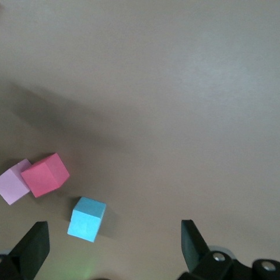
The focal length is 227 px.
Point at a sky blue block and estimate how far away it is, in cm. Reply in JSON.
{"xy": [86, 219], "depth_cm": 45.8}
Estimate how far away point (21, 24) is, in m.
0.434
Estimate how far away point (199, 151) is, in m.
0.459
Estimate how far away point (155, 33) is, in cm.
41.5
